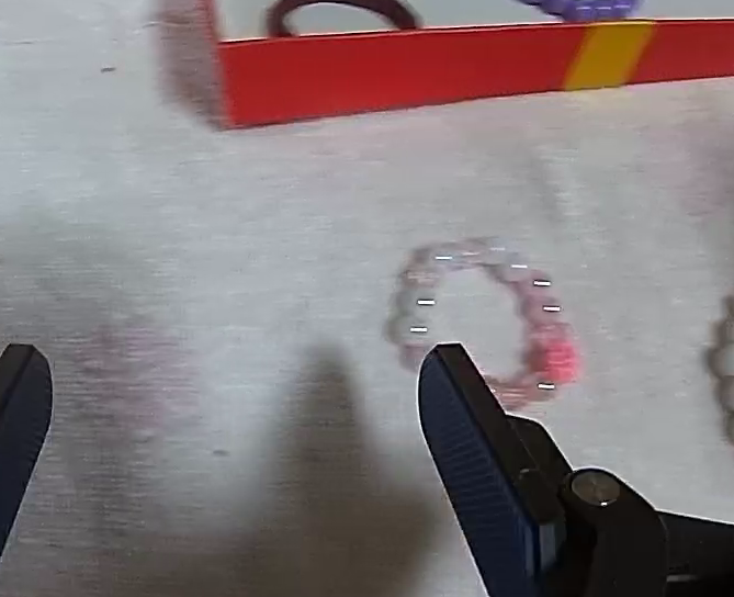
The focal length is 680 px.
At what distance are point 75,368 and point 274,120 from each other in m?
0.09

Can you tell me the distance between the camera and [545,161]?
19.9cm

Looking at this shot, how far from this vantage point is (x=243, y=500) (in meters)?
0.15

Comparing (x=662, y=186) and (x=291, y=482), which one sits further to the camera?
(x=662, y=186)

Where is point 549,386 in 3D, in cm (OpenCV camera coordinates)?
(4.6, 2.3, 16.5)

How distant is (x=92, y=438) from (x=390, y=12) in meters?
0.17

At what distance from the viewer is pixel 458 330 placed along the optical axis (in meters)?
0.17

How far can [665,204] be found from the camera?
0.20 m

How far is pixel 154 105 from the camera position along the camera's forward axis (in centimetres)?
20.1

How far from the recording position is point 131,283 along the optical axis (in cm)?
16.8

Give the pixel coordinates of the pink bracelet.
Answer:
[483, 324]

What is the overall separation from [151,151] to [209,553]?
0.12 meters

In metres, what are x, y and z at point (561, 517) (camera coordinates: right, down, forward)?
(0.026, 0.029, 0.083)

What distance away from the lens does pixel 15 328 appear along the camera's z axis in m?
0.16

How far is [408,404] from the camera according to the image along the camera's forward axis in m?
0.16

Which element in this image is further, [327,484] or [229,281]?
[229,281]

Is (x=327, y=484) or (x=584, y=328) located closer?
(x=327, y=484)

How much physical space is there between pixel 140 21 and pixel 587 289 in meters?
0.18
